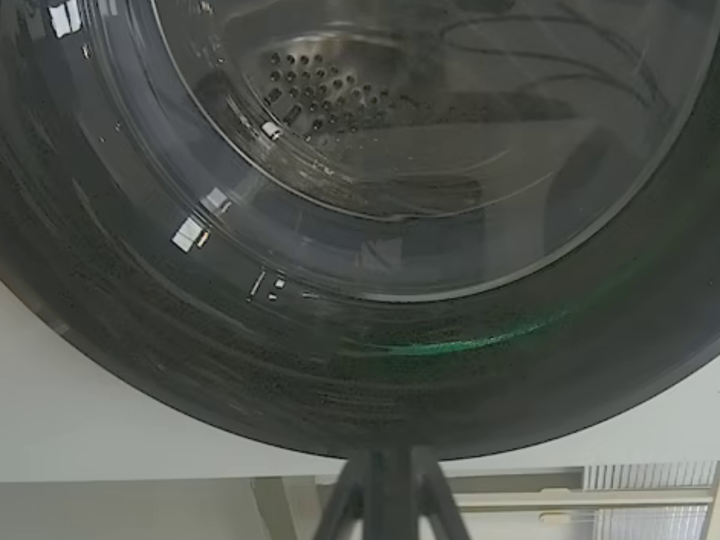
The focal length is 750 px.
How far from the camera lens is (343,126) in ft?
1.406

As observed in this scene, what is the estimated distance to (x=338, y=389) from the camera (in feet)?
1.394

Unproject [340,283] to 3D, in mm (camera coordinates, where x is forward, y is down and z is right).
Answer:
(425, 9, -11)

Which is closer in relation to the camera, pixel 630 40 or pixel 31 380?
pixel 630 40

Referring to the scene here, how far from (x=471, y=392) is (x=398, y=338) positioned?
52 millimetres

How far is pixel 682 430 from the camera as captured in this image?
470 millimetres

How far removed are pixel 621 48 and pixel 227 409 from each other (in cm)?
28.6

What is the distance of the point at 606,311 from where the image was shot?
39.3 centimetres

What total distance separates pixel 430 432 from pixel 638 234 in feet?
0.515

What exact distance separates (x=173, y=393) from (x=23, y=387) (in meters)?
0.134

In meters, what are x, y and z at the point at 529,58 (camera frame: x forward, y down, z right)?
(0.391, -0.108, 0.088)

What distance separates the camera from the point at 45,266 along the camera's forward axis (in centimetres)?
39.6

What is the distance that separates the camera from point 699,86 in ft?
1.170

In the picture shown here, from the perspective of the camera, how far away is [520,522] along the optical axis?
1589mm

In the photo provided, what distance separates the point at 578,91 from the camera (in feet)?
1.262

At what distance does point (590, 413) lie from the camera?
402 millimetres

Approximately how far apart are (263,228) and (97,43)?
0.130 m

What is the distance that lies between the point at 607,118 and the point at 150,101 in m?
0.246

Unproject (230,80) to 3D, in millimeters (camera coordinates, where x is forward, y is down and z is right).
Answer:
(425, -104, -71)
